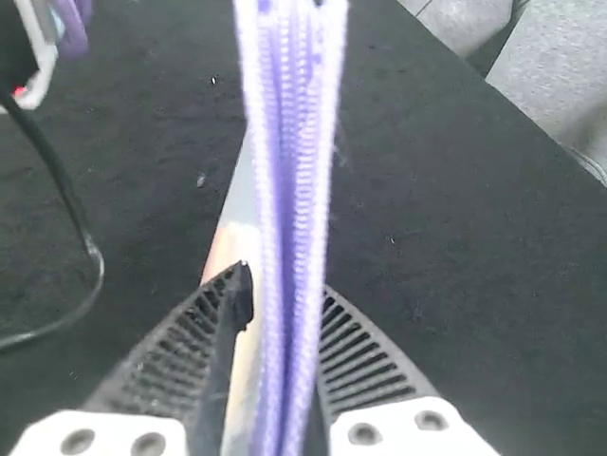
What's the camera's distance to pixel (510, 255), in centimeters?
Roughly 31.4 cm.
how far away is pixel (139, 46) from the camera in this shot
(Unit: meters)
Roughly 0.353 m.
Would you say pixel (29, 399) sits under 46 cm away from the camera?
Yep.
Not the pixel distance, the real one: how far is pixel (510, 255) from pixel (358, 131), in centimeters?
Roughly 14.8 cm.
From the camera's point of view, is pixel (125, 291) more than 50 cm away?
Nope.
